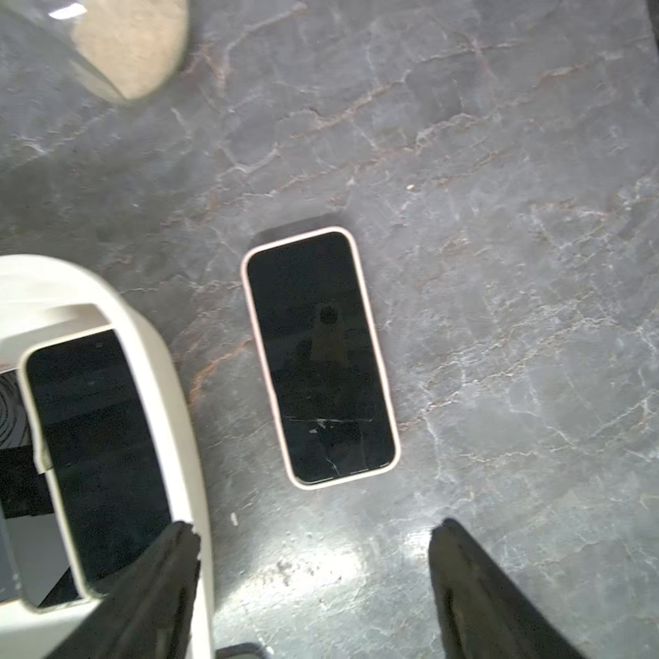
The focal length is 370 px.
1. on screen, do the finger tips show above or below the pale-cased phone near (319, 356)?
Below.
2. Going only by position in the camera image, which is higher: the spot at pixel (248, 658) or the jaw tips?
The jaw tips.
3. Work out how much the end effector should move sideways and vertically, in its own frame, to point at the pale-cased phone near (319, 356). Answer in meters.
Right by 0.001 m, then down by 0.036 m.
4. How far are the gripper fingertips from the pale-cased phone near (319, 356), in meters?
0.151 m.
